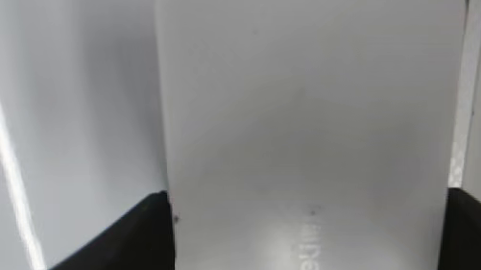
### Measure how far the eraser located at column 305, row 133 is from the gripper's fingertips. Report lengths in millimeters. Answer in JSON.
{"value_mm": 30}

